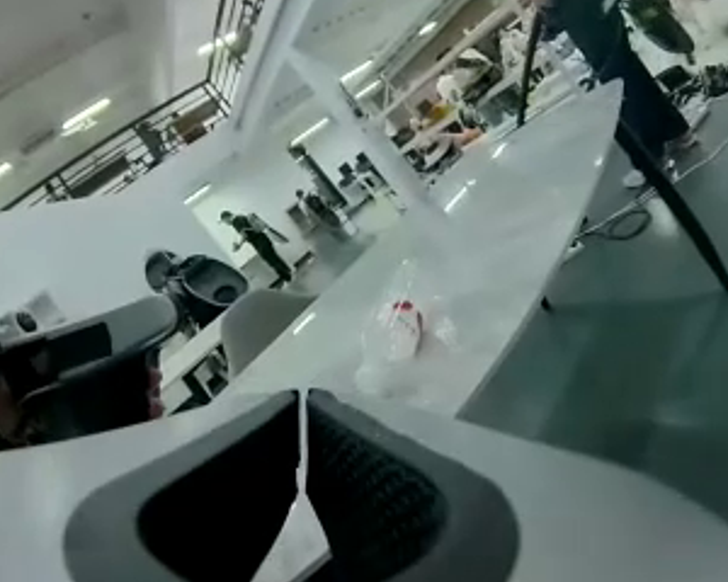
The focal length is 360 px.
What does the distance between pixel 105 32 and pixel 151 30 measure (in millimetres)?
848

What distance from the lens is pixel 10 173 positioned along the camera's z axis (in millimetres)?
5133

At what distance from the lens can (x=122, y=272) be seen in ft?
10.663

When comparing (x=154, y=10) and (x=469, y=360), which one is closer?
(x=469, y=360)

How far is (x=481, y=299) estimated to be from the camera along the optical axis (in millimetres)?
460

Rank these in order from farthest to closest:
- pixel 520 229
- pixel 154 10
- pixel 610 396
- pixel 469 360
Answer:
1. pixel 154 10
2. pixel 610 396
3. pixel 520 229
4. pixel 469 360

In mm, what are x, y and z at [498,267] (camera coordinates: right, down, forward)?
(179, -27, 486)

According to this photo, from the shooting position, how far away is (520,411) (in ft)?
3.929

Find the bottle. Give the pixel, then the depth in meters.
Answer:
[404,321], 0.448 meters

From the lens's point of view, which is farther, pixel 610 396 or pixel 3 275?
pixel 3 275

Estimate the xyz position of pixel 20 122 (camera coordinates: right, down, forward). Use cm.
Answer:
(-633.9, -287.2, 453.4)

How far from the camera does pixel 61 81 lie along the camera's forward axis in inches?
178.85

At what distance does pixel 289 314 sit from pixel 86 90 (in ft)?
24.520

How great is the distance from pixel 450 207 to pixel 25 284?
390.1 centimetres

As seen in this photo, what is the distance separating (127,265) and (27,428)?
3844 millimetres

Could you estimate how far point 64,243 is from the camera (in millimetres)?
2945

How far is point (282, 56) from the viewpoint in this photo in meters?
3.424

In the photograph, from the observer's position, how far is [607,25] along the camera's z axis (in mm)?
1188
